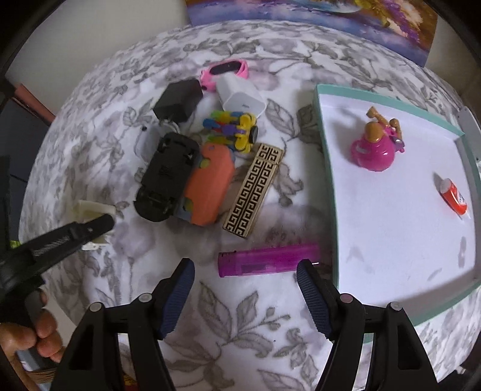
Prompt: How long is the lighter? Answer in centimeters. Return JSON.
Response: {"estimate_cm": 8.0}

Prompt: Give me the depth of the lighter. Answer in centimeters. Return JSON.
Response: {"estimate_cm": 13.2}

Prompt: From the camera, how far is the toy car? Answer in centimeters. Return JSON.
Response: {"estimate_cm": 13.4}

